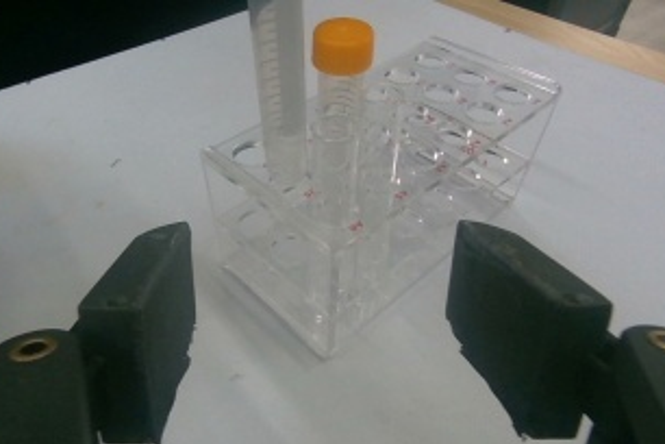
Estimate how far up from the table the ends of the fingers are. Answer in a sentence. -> I'd estimate 3.9 inches.
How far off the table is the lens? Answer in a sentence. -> It's 7.4 inches up.
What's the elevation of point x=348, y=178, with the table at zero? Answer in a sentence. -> It's 2.7 inches up.
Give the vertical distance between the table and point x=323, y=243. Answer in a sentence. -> Its height is 2.7 inches.
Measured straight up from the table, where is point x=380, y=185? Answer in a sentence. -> Its height is 2.7 inches.
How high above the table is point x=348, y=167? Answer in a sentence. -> It's 2.7 inches up.
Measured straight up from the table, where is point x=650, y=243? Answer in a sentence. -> Its height is 0.0 inches.
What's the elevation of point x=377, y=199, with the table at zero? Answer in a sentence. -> It's 2.7 inches up.
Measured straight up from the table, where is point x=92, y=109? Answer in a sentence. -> Its height is 0.0 inches.
